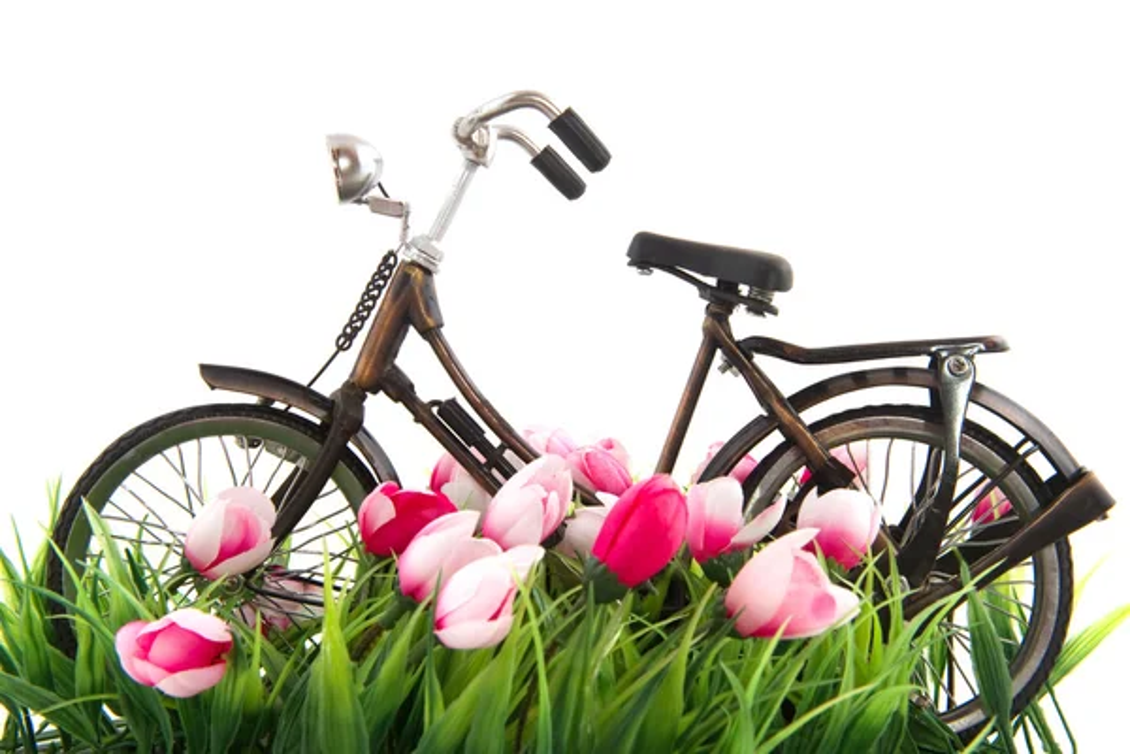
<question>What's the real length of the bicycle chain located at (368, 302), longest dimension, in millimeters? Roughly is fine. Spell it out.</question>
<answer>thirty millimetres</answer>
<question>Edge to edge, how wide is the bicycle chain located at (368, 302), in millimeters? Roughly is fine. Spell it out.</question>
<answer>four millimetres</answer>
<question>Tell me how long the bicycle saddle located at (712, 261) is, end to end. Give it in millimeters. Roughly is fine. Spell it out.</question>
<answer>forty-three millimetres</answer>
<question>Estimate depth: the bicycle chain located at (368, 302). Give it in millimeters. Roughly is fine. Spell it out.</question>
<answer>five hundred twenty-four millimetres</answer>
